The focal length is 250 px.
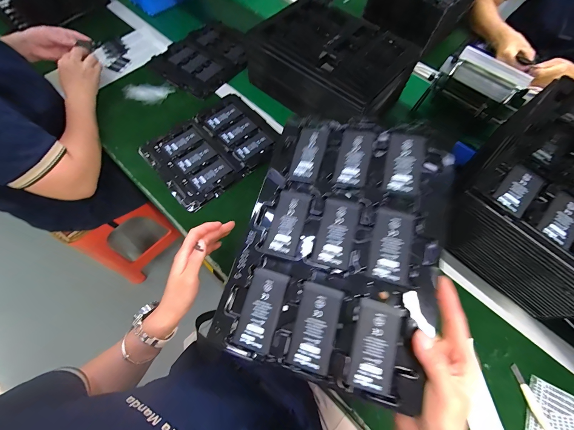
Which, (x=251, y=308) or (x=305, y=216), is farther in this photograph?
(x=305, y=216)

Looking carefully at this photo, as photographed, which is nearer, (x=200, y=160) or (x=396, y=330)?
(x=396, y=330)

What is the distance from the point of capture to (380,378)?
250mm

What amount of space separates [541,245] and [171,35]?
3.816 feet

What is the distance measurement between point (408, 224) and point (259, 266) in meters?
0.182

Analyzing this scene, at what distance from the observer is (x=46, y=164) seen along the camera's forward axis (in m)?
0.431

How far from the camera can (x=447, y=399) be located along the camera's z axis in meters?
0.221

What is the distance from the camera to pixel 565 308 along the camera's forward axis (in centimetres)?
35.7

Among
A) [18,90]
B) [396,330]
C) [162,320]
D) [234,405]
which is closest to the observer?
[396,330]

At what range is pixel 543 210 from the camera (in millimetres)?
336

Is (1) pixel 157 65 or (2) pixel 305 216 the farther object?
(1) pixel 157 65

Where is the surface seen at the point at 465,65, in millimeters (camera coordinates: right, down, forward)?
(393, -329, 550)

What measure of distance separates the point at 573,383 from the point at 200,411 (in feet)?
1.975

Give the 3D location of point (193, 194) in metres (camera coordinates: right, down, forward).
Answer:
(-0.199, -0.044, 0.531)

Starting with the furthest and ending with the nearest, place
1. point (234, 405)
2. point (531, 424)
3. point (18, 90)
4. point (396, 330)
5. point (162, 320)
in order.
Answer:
point (18, 90)
point (531, 424)
point (162, 320)
point (234, 405)
point (396, 330)

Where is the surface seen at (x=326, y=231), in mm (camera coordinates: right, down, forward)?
(48, 21, 307)

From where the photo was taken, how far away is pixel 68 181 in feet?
1.537

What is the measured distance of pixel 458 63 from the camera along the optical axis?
551 millimetres

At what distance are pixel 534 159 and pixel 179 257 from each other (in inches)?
21.11

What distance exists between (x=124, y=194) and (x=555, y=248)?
0.865 m

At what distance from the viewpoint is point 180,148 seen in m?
0.585

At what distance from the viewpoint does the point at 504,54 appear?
25.73 inches

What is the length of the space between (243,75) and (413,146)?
22.16 inches
